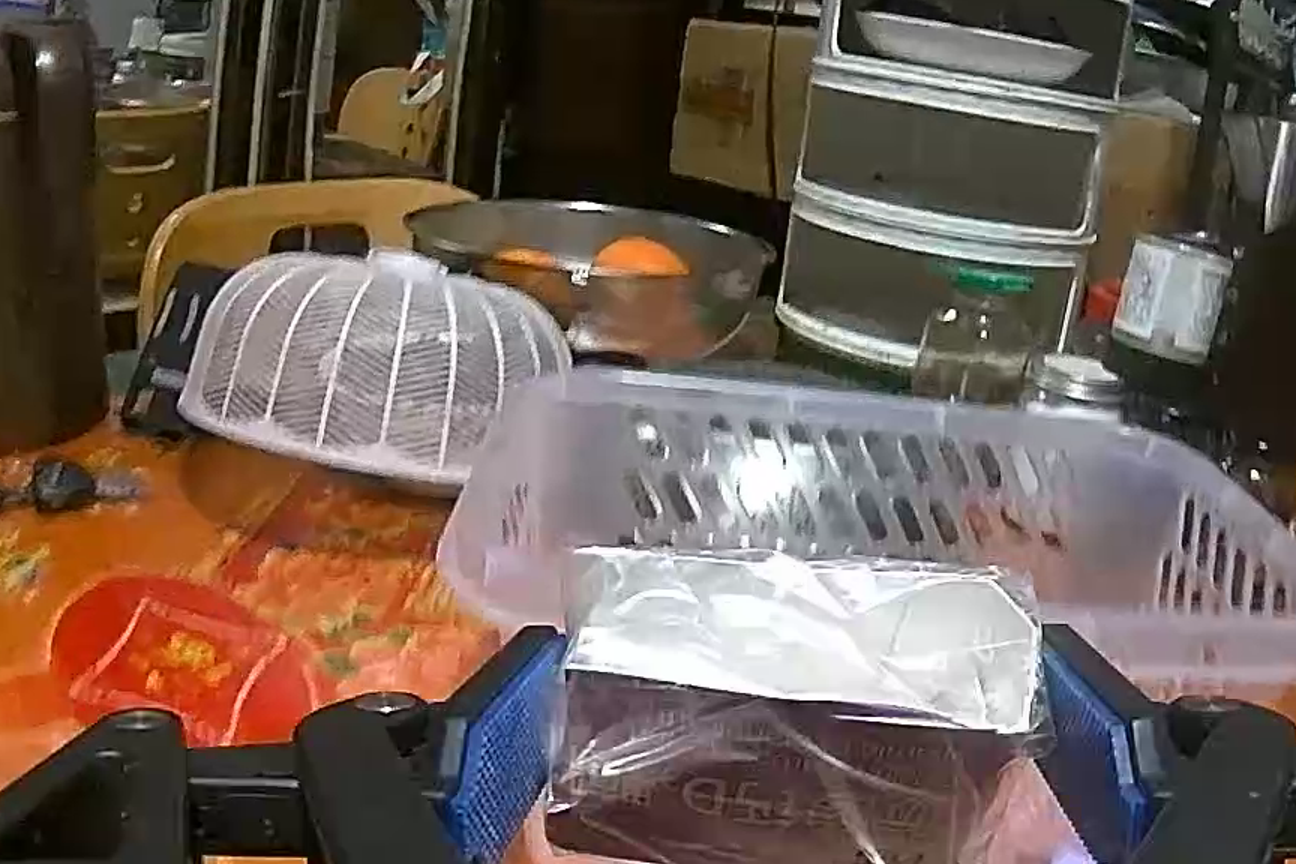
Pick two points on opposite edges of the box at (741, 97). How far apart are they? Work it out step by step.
Real size ≈ 22.7 cm
Endpoints: (729, 186), (752, 22)
Size in pixels = sqrt((752 - 729)^2 + (186 - 22)^2) = 166 px
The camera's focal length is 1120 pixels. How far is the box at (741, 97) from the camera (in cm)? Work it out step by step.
Distance from the camera = focal length * real size / size in pixels = 1120 * 22.7 / 166 = 153.2 cm
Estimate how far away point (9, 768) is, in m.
0.317
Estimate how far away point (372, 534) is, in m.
0.547
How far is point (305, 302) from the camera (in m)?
0.512
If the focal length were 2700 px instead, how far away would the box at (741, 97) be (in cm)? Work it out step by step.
Distance from the camera = focal length * real size / size in pixels = 2700 * 22.7 / 166 = 369.2 cm
